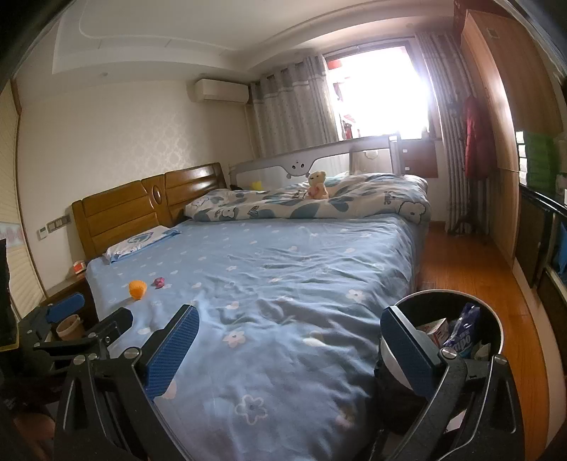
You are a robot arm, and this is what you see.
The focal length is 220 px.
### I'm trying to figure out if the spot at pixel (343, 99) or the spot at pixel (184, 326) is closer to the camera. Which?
the spot at pixel (184, 326)

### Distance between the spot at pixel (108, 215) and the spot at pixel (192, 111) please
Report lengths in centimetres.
145 centimetres

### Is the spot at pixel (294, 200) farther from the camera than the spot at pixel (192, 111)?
nope

